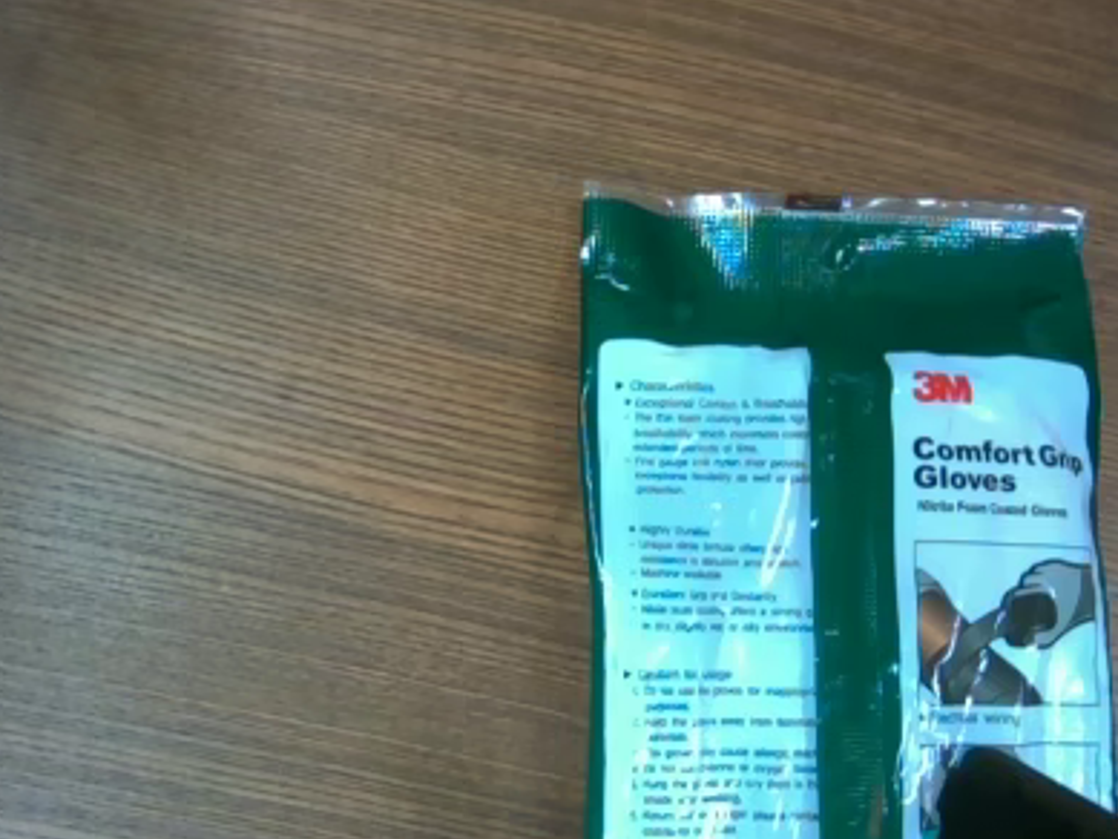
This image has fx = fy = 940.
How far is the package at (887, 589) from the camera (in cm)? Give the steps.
Physical span ≈ 12.7 cm
Edges: (597, 591), (1102, 588)
Span in pixels = sqrt((1102 - 597)^2 + (591 - 588)^2) = 505 px
Distance from the camera = focal length * physical span / span in pixels = 940 * 12.7 / 505 = 23.6 cm
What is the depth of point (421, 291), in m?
0.24
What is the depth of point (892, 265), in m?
0.24
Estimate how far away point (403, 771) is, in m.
0.23
